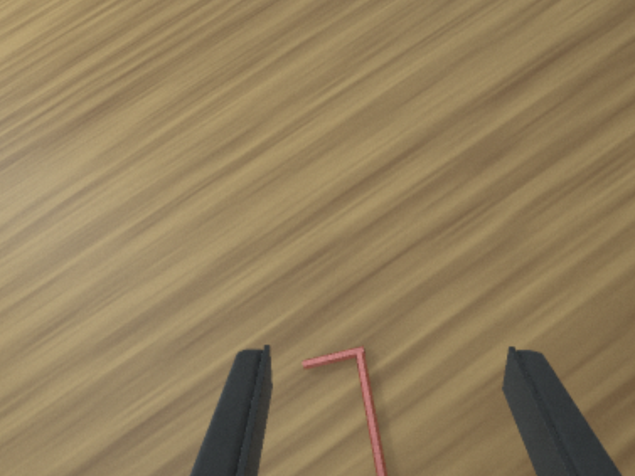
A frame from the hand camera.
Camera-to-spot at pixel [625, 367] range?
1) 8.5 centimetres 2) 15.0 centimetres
2)

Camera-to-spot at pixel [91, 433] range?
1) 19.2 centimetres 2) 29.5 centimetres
1)

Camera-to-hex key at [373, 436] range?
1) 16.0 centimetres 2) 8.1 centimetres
1)

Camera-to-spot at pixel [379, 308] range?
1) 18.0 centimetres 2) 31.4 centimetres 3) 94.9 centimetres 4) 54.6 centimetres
1)

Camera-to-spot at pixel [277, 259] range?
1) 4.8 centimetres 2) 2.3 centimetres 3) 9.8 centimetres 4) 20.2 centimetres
4)

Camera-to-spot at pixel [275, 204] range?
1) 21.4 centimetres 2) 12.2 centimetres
1)

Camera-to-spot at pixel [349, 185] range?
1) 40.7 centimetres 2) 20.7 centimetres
2)

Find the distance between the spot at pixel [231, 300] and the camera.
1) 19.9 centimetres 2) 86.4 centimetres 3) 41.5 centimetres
1)

